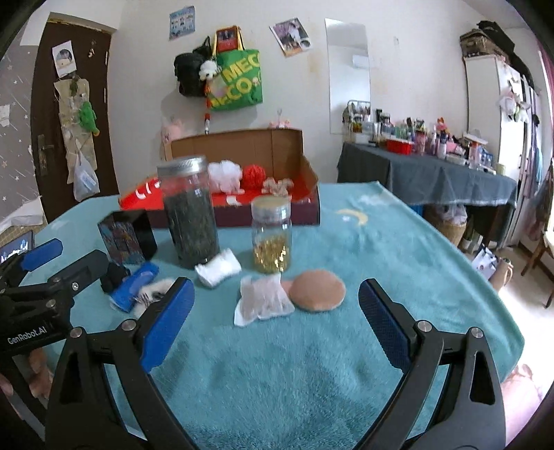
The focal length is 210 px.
1. Please give distance of the surface at 246,199 from the surface at 112,121. Give it in cm. Number only.
173.7
2. camera to the surface at 414,142 distance pls
Give it in cm. Number only.
101.0
3. Say whether the surface at 112,121 sits closer to the lens than the surface at 400,187 does. True or false?
False.
4. Distance from camera: which is greater, the surface at 246,199 or the surface at 339,105?
surface at 339,105
5. the surface at 235,123 further from lens than the surface at 370,272
True or false?
True.
6. If you measured straight from the surface at 370,272 to the surface at 400,187 with a ruler, what would you get in cm? Number only.
70.8
